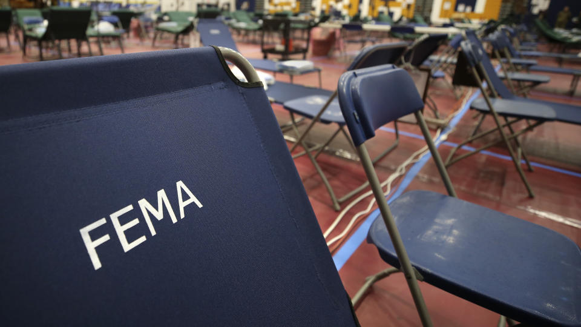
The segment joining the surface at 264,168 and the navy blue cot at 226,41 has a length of 305.1 cm.
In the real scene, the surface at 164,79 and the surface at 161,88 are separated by 2.3 cm, point to point.
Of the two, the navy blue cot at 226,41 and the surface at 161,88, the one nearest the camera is the surface at 161,88.
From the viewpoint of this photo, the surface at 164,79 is 85.6 cm away.
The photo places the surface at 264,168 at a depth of 93.1 cm.
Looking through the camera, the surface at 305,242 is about 92.8 cm away.
